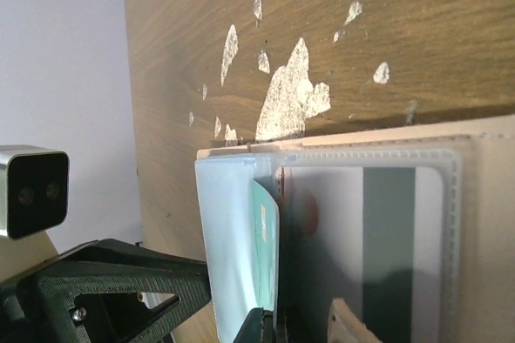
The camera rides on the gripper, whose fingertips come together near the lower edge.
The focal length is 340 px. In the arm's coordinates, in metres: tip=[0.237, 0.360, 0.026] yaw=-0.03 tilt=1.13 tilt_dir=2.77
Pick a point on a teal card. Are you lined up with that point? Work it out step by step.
Teal card: pixel (265, 213)
Where the gripper would land if lowered straight down: (322, 315)
Gap right in the image: about -0.011 m
Gap up in the image: about 0.031 m
Image right, in the arm's axes = (cos(yaw), sin(yaw)) = (cos(-0.03), sin(-0.03)) = (1.000, -0.030)
Image up, in the arm's axes = (-sin(yaw), cos(yaw)) = (0.030, 1.000)
Move = gap right * image right + gap up * image up = -0.011 * (1.000, -0.030) + 0.031 * (0.030, 1.000) = (-0.010, 0.031) m
Target = tip + move = (0.237, 0.360) + (-0.010, 0.031) = (0.227, 0.391) m
Distance to move = sqrt((-0.010)^2 + 0.031^2) = 0.033 m
Lined up (within 0.02 m)? 0.033 >= 0.02, so no
